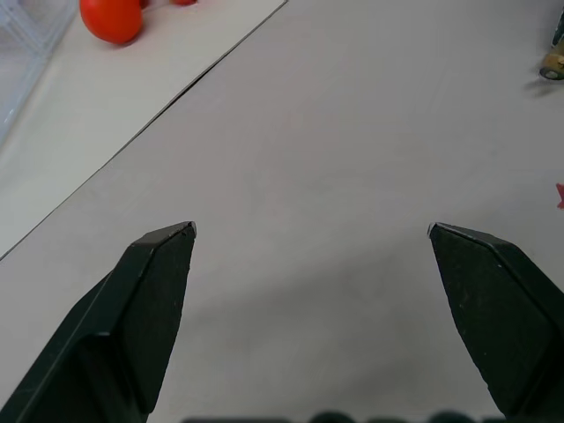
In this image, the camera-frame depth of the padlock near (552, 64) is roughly 7 inches.
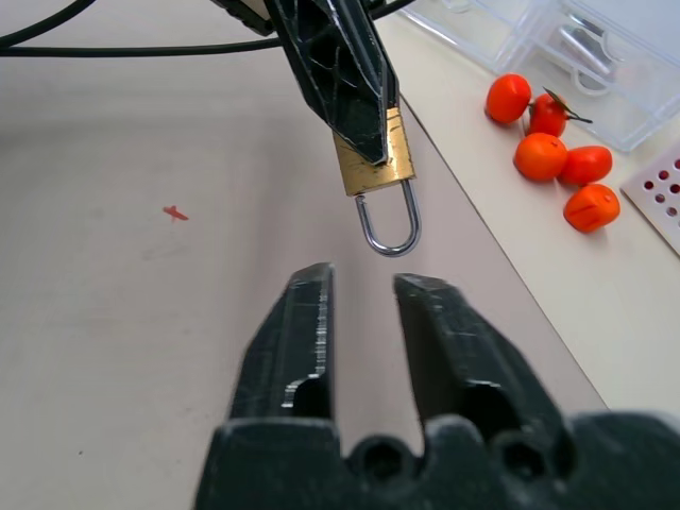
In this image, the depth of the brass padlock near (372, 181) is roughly 5 inches.
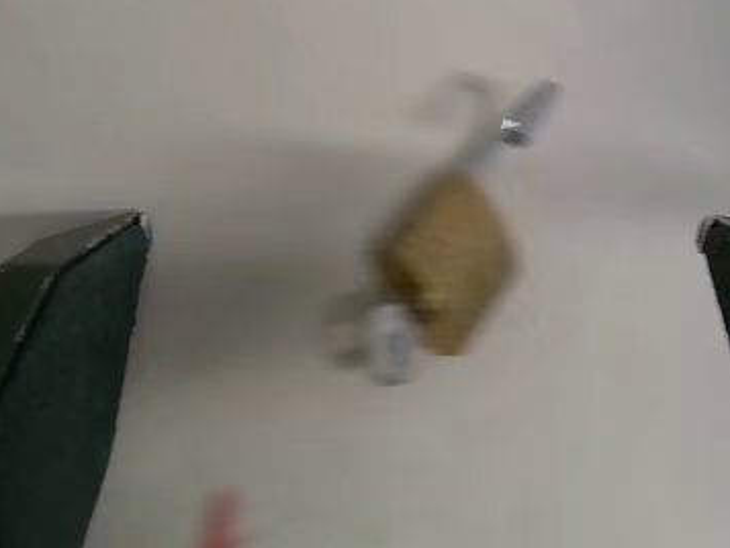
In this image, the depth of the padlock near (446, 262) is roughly 5 inches.
